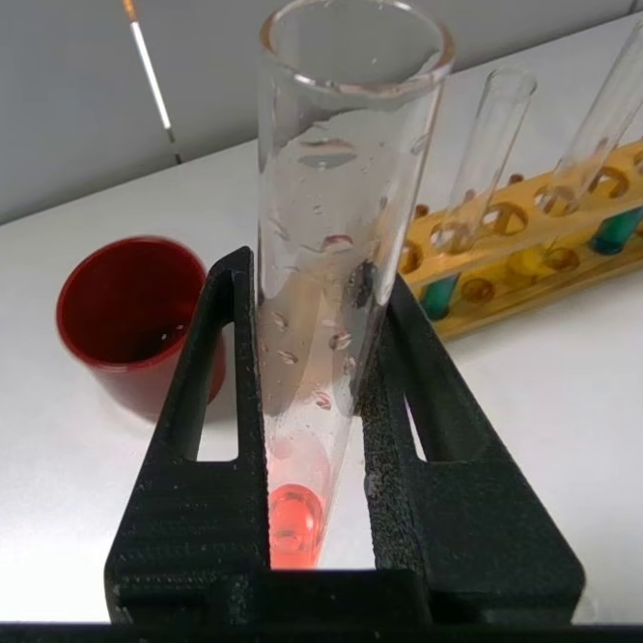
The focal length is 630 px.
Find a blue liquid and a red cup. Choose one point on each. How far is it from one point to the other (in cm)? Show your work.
Blue liquid: at (628, 219), depth: about 34.5 cm
Red cup: at (130, 292), depth: about 37.2 cm
Difference in the image plane: about 28.5 cm
Depth difference = 37.2 - 34.5 = 2.7 cm
Distance = sqrt(difference in the image plane^2 + depth difference^2) = sqrt(28.5^2 + 2.7^2) = 28.6 cm
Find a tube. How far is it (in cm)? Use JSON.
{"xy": [508, 84], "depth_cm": 23.7}
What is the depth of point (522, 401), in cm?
35.7
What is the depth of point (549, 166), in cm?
44.0
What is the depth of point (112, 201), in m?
0.483
